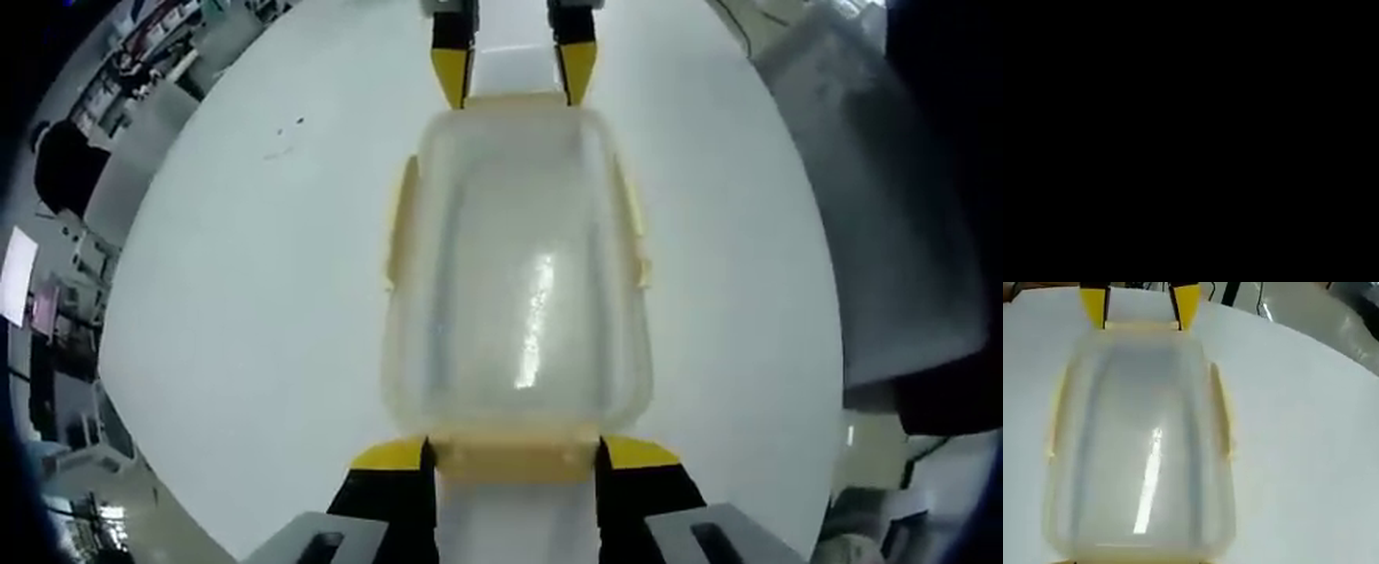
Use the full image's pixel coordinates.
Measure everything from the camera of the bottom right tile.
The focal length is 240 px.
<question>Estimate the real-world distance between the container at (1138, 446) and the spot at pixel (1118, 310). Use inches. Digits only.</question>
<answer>10.0</answer>
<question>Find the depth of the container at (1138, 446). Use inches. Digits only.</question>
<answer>7.1</answer>
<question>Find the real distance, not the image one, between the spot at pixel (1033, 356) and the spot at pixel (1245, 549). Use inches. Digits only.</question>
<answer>12.8</answer>
